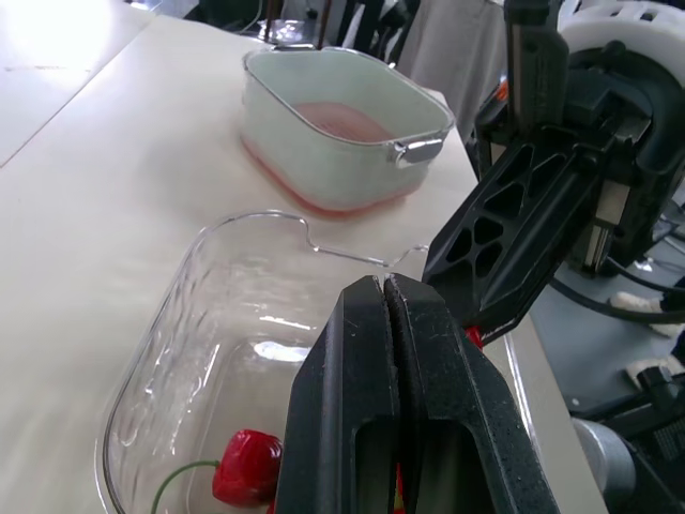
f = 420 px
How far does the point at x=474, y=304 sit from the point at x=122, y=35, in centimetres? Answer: Looks like 52.9 centimetres.
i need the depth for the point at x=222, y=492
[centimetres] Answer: It's roughly 16.9 centimetres from the lens.
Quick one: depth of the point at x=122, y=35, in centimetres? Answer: Around 46.9 centimetres.
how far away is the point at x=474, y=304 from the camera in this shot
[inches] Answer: Looks like 4.1 inches.
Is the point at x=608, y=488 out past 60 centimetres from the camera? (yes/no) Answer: no
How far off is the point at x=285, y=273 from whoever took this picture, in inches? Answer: Roughly 10.9 inches.
